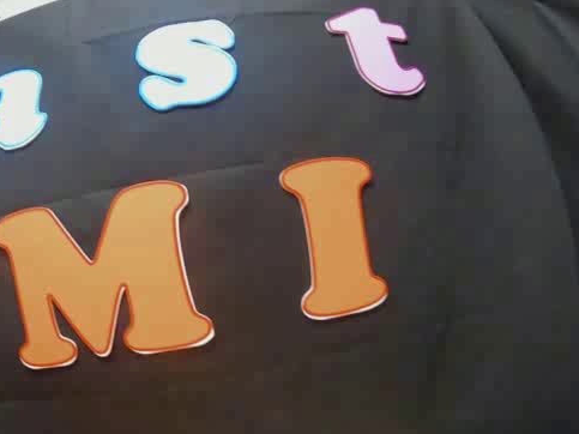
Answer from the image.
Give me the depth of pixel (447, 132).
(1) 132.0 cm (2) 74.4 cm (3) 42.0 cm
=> 2
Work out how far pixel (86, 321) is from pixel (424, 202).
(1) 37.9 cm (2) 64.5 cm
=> 2
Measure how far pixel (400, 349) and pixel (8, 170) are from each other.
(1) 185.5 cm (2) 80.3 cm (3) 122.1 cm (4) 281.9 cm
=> 2
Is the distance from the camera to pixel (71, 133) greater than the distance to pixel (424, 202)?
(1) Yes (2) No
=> 2
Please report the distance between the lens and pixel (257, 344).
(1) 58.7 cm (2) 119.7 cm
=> 1
